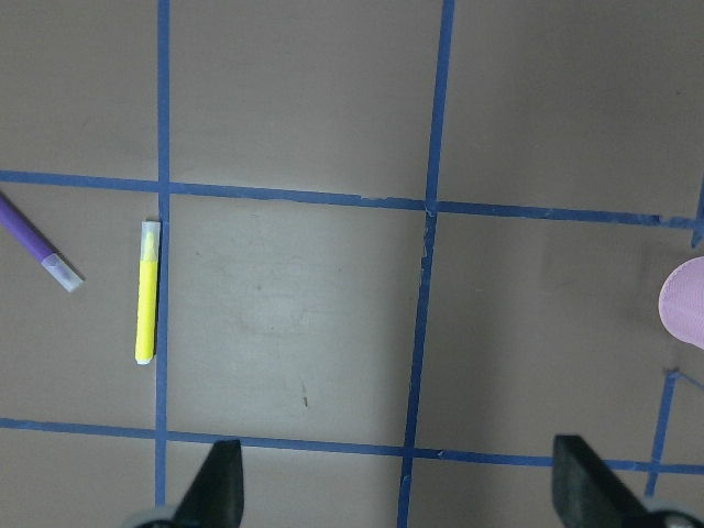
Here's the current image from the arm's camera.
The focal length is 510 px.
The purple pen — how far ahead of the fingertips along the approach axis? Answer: Approx. 30.4 cm.
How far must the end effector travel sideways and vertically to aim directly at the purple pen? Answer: Left 32.2 cm, then up 6.4 cm.
